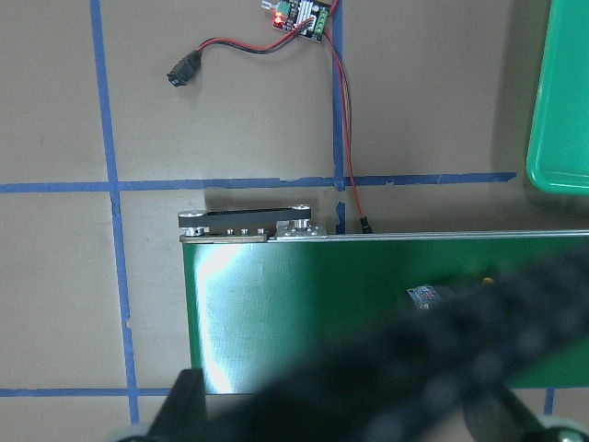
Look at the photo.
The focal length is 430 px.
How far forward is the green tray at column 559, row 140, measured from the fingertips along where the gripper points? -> About 294 mm.
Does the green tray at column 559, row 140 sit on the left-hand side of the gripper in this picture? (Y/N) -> N
